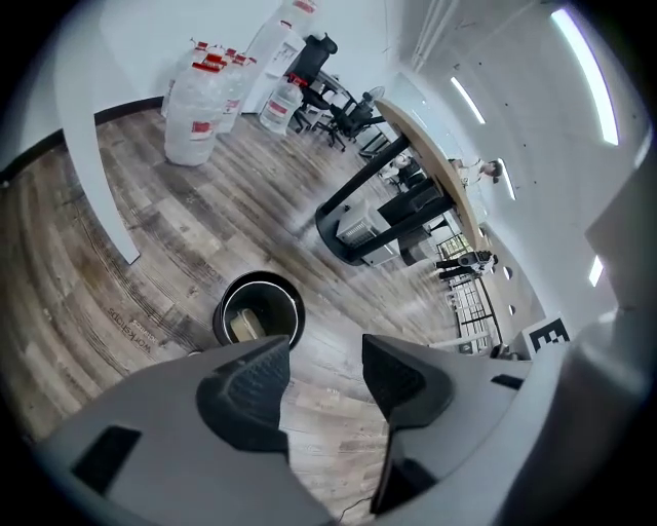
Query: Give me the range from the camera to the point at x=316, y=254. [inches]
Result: 39.3 in
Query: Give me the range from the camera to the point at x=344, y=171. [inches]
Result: 82.9 in
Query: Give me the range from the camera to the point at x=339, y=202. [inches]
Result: 45.7 in
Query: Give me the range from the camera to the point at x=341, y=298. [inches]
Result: 38.6 in
